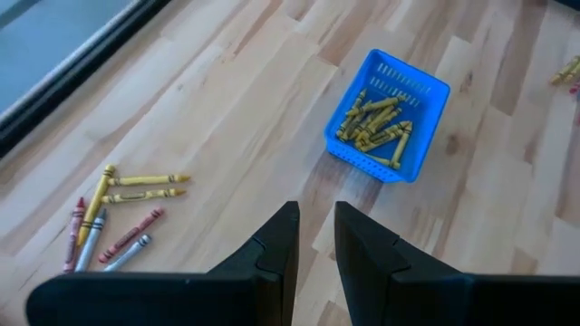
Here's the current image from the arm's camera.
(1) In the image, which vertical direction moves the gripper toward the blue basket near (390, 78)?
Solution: Up.
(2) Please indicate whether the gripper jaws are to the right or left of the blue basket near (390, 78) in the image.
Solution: Left.
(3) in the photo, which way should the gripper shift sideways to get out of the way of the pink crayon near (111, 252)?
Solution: Right.
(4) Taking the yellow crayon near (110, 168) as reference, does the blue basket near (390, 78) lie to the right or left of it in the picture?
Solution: Right.
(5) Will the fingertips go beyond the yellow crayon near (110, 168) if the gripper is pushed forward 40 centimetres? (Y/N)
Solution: Y.
